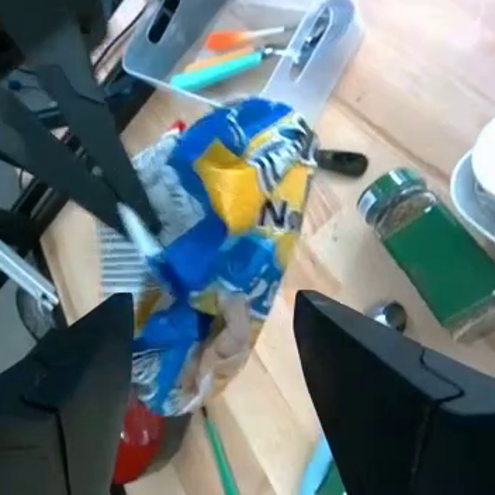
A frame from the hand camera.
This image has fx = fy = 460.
Would the green spice jar sit on the right once the photo is rotated through 180 degrees?
No.

To look directly at the green spice jar, should a person sharing the camera's viewpoint turn right or left?
Right.

